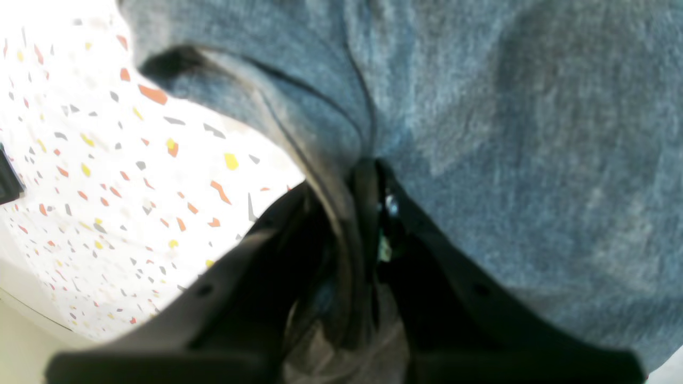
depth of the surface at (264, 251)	0.07 meters
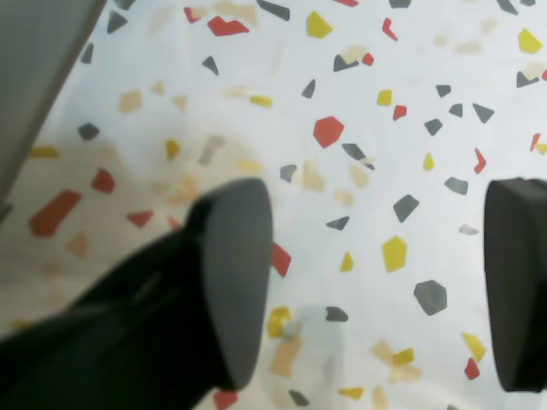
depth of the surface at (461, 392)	0.18 meters
